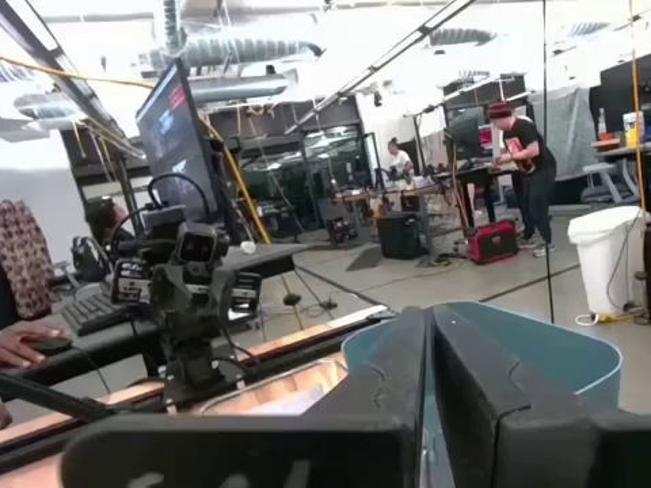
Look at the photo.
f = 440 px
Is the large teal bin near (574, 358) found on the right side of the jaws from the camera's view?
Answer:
yep
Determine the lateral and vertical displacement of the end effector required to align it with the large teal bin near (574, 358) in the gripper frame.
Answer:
17.0 cm to the right, 20.2 cm down
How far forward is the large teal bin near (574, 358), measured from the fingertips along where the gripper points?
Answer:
27.3 cm
